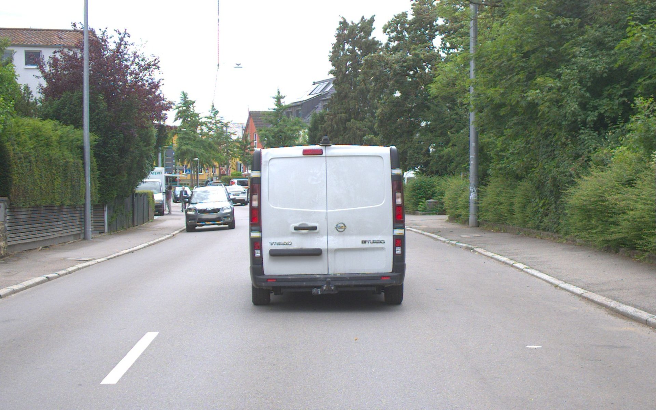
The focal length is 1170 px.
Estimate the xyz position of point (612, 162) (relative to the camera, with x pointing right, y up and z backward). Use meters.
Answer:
(5.76, 0.76, -23.47)

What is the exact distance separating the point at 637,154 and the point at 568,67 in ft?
19.6

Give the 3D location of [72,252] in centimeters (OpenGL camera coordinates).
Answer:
(-608, -123, -2808)

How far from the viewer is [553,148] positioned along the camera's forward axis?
2768 centimetres

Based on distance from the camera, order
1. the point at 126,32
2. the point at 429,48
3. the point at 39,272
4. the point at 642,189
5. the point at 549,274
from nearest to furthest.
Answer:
the point at 549,274, the point at 642,189, the point at 39,272, the point at 126,32, the point at 429,48

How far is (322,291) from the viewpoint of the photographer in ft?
43.1

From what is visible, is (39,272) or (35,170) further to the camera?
(35,170)

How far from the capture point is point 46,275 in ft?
67.8

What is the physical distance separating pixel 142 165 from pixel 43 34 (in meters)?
24.8

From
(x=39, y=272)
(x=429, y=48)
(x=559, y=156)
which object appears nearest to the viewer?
(x=39, y=272)

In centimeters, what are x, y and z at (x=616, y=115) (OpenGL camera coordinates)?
(640, 186, -2582)

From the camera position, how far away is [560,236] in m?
27.4

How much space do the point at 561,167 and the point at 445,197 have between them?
86.3 ft

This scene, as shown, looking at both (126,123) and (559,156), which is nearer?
(559,156)

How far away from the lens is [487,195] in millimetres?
37345

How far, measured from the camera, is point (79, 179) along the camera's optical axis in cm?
3084

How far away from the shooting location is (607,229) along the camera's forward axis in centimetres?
2315

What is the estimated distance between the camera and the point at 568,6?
29.7m

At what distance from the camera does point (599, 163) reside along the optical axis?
81.0ft

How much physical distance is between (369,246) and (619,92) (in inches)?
541

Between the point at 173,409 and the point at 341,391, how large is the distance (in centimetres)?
136

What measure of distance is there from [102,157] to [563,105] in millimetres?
14776

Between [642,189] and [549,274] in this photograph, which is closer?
[549,274]
